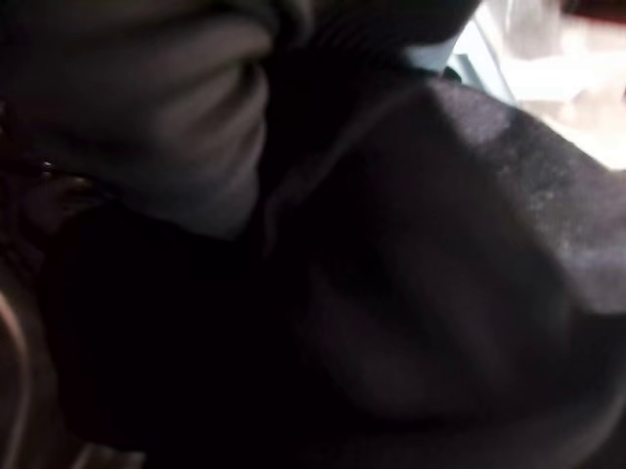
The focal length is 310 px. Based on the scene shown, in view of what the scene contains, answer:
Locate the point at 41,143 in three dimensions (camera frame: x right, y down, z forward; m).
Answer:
(-0.060, -0.025, 0.072)

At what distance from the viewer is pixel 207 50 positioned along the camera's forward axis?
0.062 meters

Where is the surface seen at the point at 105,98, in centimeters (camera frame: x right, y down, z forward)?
(-3.8, -2.9, 6.0)

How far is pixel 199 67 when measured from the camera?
2.48 inches

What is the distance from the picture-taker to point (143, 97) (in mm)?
62

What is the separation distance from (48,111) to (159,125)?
0.072 feet

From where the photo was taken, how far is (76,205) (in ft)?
0.473

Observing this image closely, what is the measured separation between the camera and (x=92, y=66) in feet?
0.187

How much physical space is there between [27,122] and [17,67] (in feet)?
0.046

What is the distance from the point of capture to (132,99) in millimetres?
61

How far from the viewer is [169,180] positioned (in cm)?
6.3

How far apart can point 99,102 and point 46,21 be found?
1.4 cm

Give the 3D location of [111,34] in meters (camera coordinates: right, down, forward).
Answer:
(-0.033, -0.038, 0.055)

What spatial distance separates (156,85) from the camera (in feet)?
0.201

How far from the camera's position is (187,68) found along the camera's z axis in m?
0.062

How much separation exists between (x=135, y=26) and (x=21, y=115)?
0.032 m
